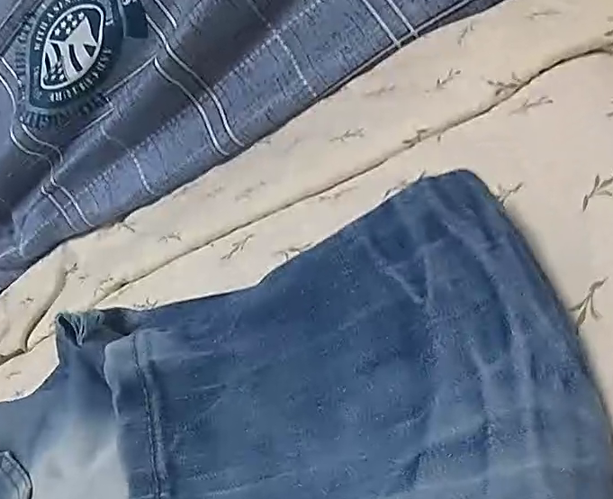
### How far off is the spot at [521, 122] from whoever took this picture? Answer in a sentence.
In this image, the depth of the spot at [521, 122] is roughly 248 mm.

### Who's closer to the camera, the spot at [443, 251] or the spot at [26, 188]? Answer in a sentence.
Measured from the camera, the closer of the spot at [443, 251] and the spot at [26, 188] is the spot at [443, 251].

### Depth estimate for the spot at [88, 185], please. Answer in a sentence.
From where the picture was taken, the spot at [88, 185] is about 470 mm away.

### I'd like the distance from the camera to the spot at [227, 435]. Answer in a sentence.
Looking through the camera, the spot at [227, 435] is about 178 mm away.

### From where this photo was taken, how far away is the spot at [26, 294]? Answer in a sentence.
The camera depth at the spot at [26, 294] is 497 mm.

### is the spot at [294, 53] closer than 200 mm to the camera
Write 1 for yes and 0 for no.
0

